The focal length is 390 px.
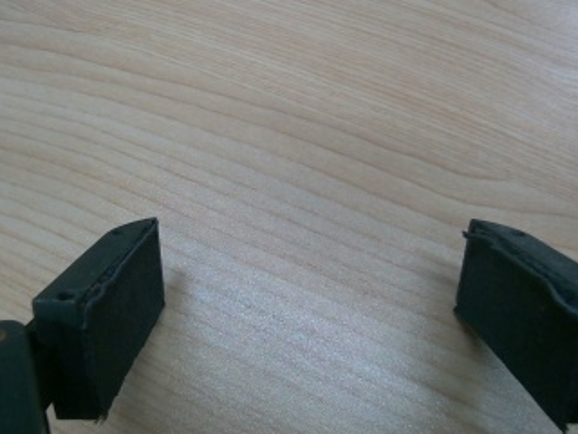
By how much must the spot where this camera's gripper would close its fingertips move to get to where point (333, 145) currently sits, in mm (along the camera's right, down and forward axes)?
(9, -30, 15)

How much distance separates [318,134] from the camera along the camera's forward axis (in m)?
0.130

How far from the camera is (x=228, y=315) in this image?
0.334ft

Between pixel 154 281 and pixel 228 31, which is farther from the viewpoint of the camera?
pixel 228 31

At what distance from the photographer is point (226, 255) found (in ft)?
0.360

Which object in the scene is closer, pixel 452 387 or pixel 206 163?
pixel 452 387

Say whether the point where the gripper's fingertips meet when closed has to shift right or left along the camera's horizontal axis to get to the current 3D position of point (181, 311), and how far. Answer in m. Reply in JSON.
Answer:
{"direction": "left", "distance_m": 0.033}

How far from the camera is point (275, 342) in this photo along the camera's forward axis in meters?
0.099

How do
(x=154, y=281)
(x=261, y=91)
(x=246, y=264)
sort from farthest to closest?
(x=261, y=91), (x=246, y=264), (x=154, y=281)

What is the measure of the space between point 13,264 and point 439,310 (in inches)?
4.58

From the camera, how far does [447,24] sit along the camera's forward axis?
15.7cm

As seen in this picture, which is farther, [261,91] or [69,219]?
[261,91]

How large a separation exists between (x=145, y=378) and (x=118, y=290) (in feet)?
0.127

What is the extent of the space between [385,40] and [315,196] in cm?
7.6

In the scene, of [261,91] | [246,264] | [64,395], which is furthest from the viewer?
[261,91]

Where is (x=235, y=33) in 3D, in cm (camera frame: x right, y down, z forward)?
(-2.1, -7.2, 15.3)

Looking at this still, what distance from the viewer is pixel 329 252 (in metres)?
0.111

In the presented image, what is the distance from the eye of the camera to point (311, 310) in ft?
0.338

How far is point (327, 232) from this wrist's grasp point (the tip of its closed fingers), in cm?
0.6

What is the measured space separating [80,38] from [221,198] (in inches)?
3.75

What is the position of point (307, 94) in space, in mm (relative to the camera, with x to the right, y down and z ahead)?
(7, -43, 138)

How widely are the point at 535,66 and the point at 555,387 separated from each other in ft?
0.411

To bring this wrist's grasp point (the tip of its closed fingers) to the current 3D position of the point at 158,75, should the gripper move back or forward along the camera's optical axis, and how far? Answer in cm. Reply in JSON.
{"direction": "forward", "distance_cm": 2.9}

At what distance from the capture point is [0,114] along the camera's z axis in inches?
5.18

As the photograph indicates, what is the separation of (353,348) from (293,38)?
0.380 feet

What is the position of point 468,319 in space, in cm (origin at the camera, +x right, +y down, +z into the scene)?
(4.4, 2.5, 9.8)

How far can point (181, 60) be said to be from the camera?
0.146 m
